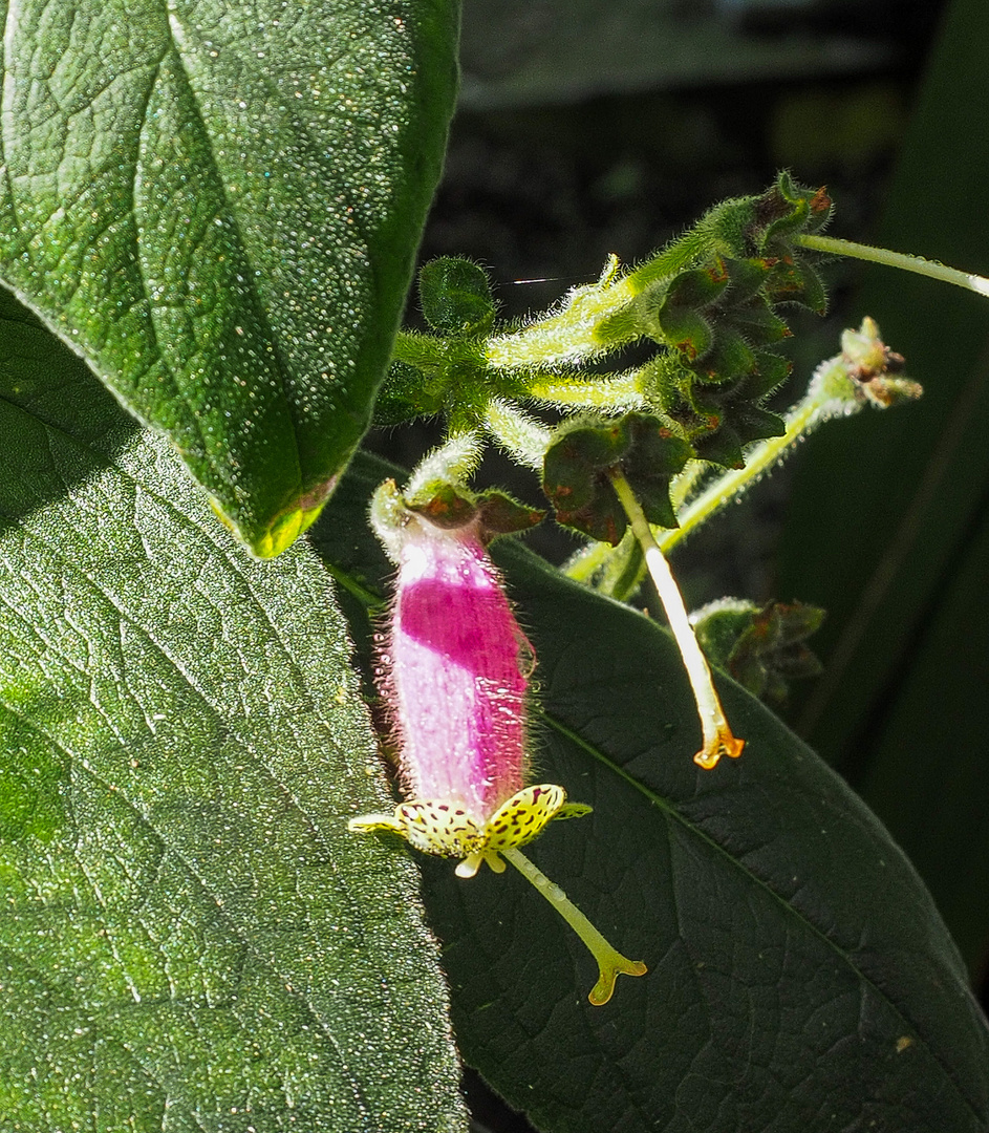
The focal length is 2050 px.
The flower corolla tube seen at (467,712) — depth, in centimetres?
14.8 centimetres.
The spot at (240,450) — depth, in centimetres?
12.3 centimetres.
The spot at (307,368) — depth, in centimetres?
12.4 centimetres.
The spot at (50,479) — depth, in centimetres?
15.1 centimetres.
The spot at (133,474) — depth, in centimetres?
15.4 centimetres.
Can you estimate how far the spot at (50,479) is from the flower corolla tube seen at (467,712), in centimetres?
3.5 centimetres.
